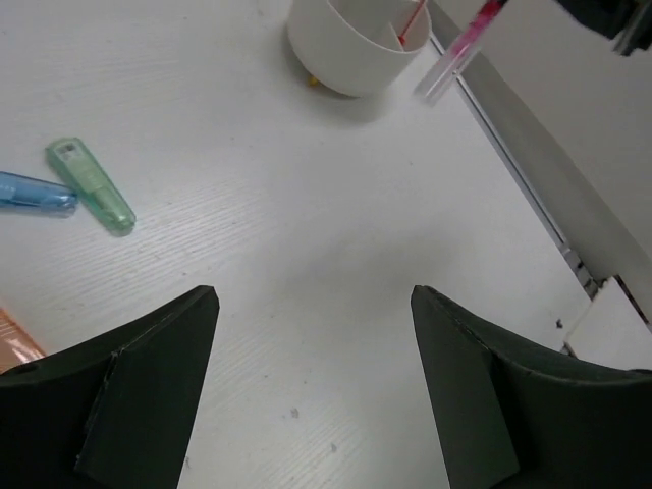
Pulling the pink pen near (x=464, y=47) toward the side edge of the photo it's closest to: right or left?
Right

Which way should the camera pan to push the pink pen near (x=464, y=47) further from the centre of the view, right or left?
Left

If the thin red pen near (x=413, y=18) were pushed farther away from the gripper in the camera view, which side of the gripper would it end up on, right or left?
Right

